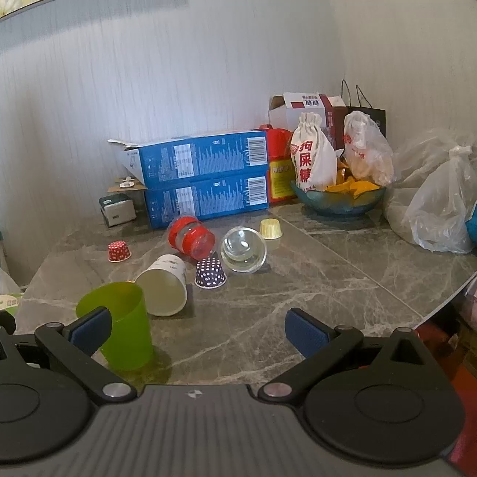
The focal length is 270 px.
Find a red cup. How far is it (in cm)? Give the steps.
Pixel: (191, 239)
Edge pixels: (170, 223), (211, 251)
Apparent size = √((211 − 170)² + (251 − 223)²) = 50 px
True size ≈ 8.9 cm
Distance from the camera = focal length × true size ÷ apparent size = 270 × 8.9 ÷ 50 = 48.1 cm
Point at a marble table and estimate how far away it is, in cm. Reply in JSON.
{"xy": [312, 286], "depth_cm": 36.7}
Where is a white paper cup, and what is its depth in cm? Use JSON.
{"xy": [166, 288], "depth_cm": 34.8}
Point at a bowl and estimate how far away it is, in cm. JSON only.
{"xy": [338, 200], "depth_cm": 51.4}
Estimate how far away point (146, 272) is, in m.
0.34
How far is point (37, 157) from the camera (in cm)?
75.7
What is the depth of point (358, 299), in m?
0.32
